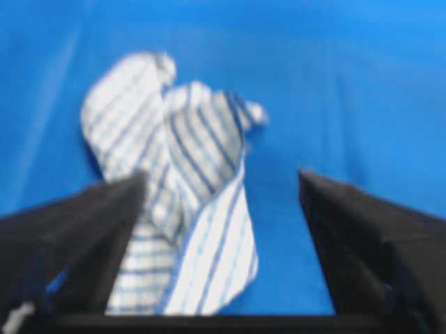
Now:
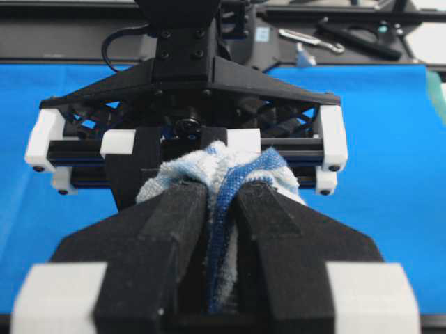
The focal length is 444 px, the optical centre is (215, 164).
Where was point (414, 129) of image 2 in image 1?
out of view
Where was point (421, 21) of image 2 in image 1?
out of view
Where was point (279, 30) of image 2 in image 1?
out of view
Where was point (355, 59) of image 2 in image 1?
out of view
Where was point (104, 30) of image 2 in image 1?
out of view
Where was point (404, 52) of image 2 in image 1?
out of view
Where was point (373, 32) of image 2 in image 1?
out of view
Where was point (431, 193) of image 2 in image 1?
out of view
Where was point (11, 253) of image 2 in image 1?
[62, 119]
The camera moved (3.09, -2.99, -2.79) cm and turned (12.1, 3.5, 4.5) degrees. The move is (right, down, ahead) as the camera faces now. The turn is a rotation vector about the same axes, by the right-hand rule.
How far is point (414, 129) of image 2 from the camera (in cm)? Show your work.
Same point in image 1: out of view, so can't triangulate
Depth ≈ 56.5 cm
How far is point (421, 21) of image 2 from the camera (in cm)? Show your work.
Same point in image 1: out of view, so can't triangulate
Depth ≈ 77.6 cm
